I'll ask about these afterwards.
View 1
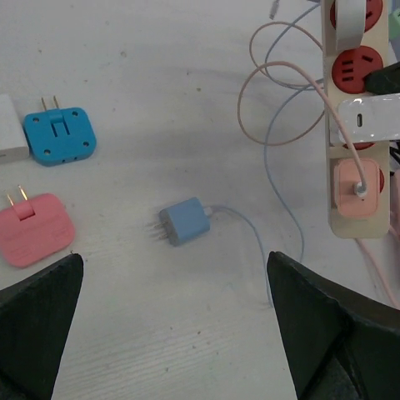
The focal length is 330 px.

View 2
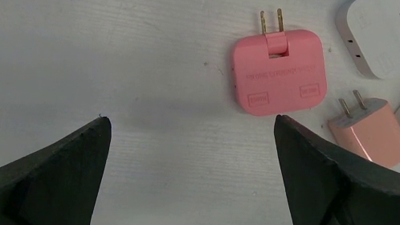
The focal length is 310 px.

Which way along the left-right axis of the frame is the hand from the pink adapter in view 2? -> left
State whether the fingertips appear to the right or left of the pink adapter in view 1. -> right
